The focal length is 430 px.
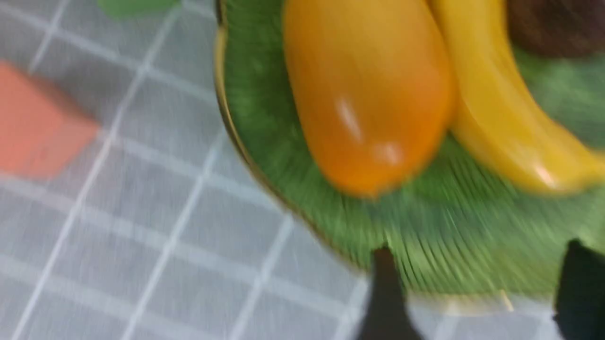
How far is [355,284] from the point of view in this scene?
0.221 metres

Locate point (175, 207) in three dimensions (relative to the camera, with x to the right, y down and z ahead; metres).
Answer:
(-0.069, 0.015, 0.216)

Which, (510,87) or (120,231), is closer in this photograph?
(510,87)

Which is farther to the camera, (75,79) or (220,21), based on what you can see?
(75,79)

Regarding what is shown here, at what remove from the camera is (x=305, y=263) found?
21.9 centimetres

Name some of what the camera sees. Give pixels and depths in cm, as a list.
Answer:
- banana (501,108): 18.7 cm
- plate (264,117): 19.3 cm

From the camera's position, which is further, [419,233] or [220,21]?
[419,233]

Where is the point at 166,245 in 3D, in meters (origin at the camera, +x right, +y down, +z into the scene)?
(-0.073, 0.034, 0.216)

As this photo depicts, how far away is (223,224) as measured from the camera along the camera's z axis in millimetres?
217

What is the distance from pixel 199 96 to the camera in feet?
0.714

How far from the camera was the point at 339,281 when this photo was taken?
220 mm

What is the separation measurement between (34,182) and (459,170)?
0.701 feet

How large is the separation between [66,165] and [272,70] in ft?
0.370

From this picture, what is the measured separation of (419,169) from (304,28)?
95 millimetres

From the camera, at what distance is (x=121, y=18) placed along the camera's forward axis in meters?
0.217

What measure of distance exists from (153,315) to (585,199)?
22.6 centimetres

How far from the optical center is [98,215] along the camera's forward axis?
0.214 m

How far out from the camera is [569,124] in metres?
0.227
